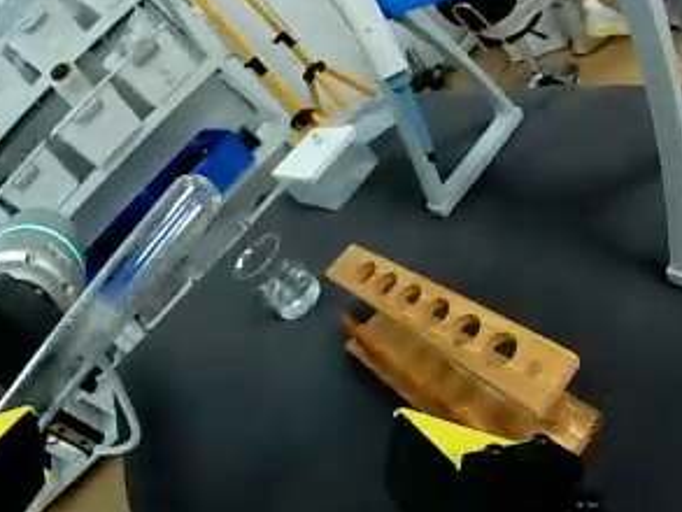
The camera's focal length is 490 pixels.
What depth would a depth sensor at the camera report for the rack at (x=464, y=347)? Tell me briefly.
Estimated at 272 mm.
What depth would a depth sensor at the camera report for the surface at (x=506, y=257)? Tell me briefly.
Estimated at 420 mm.
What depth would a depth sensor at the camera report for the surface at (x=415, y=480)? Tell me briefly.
Estimated at 110 mm.
